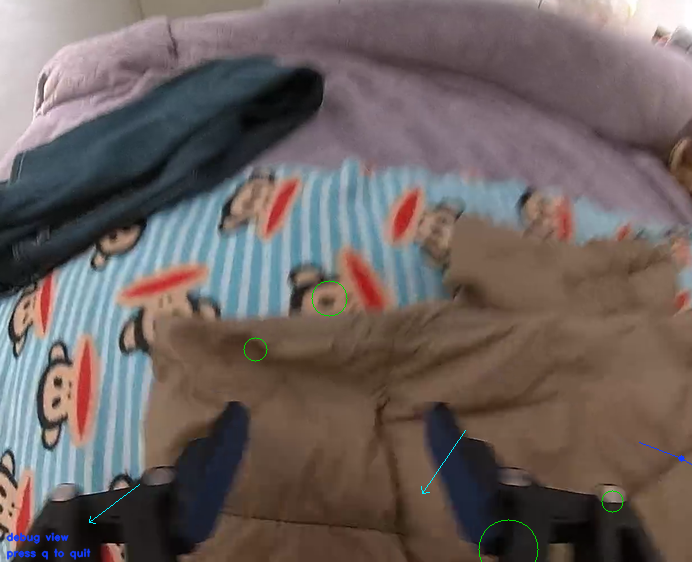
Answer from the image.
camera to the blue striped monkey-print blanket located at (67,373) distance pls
about 7 inches
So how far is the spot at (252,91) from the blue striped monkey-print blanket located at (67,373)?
about 13 inches
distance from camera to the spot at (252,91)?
about 13 inches
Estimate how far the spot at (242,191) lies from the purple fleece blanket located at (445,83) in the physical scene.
about 15 inches
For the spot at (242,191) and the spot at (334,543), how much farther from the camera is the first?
about 7 inches
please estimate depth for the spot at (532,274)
about 8 inches
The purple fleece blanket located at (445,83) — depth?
about 18 inches
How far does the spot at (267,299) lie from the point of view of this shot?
about 9 inches
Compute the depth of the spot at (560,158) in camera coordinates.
about 16 inches
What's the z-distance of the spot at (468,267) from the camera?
about 9 inches
